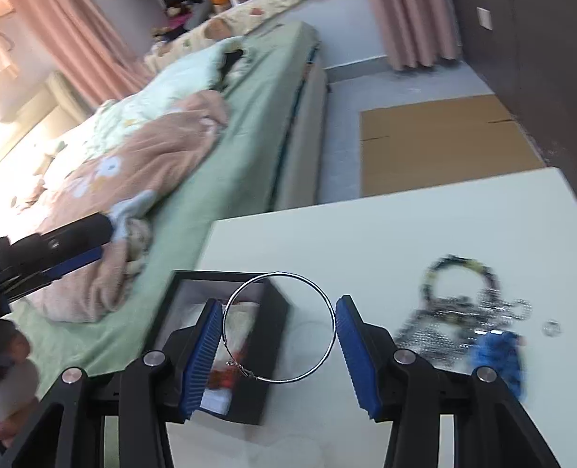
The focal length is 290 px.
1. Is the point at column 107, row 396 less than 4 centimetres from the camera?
no
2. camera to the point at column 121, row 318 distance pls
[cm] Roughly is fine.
35 centimetres
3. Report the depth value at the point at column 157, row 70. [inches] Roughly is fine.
64 inches
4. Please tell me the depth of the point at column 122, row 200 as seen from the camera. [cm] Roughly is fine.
44 centimetres
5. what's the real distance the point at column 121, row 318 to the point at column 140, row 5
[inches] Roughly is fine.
100 inches
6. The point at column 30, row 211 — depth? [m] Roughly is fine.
1.01 metres
